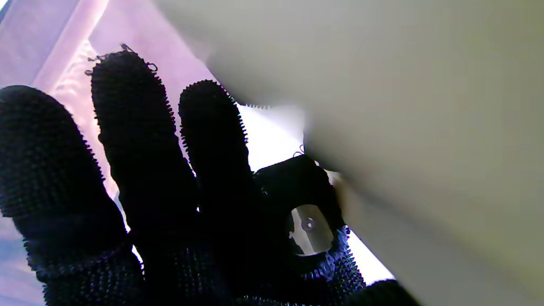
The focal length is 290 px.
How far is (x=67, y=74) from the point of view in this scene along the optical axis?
0.521 meters

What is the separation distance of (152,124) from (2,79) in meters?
0.571

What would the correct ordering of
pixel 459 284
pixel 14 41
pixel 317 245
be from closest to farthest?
pixel 459 284 < pixel 317 245 < pixel 14 41

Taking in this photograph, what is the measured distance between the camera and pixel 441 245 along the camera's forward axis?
63 mm

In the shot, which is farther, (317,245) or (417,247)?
(317,245)

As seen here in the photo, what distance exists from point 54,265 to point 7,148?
0.101 ft

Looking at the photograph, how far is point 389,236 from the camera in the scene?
7.6cm

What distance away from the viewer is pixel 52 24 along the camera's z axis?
1.616 ft

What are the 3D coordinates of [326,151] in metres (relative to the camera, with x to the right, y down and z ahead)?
(0.015, -0.001, 0.084)

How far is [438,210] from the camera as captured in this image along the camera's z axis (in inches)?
2.36

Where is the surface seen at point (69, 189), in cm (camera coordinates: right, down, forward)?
(-5.1, 0.9, 7.3)

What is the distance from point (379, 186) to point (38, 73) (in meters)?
0.621

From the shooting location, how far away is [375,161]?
0.069 meters

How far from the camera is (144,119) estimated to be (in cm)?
8.5

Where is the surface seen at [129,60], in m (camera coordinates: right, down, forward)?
(-0.041, -0.027, 0.084)

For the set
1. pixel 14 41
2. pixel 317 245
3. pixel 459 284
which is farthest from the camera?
pixel 14 41

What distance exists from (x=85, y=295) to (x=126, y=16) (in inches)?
24.35

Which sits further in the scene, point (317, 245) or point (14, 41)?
point (14, 41)

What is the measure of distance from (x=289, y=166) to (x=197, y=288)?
0.148ft

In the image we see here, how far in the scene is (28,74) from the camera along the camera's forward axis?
1.600ft

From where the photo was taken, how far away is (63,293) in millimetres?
73

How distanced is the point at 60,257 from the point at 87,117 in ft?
1.863

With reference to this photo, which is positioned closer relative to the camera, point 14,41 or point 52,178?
point 52,178
